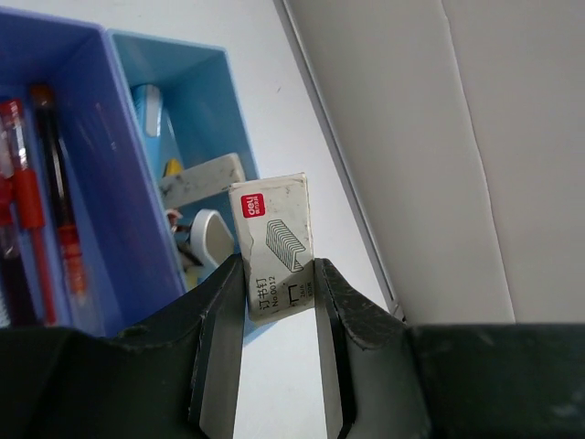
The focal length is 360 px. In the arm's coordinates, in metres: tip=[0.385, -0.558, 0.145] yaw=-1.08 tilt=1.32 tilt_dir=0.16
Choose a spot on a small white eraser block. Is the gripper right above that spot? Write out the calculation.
Small white eraser block: at (271, 210)
Where the gripper would land: (281, 263)
Error right in the picture ≈ -0.019 m
Error up in the picture ≈ 0.016 m
Picture right, in the arm's axes = (cos(yaw), sin(yaw)) = (cos(-1.08), sin(-1.08)) = (0.471, -0.882)
Picture up, in the arm's axes = (-sin(yaw), cos(yaw)) = (0.882, 0.471)
Move = error right * picture right + error up * picture up = -0.019 * (0.471, -0.882) + 0.016 * (0.882, 0.471) = (0.005, 0.024) m
Goal = tip + move = (0.385, -0.558) + (0.005, 0.024) = (0.390, -0.534) m
Distance to move = sqrt(0.005^2 + 0.024^2) = 0.025 m
Lined up (within 0.02 m)? 0.025 >= 0.02, so no
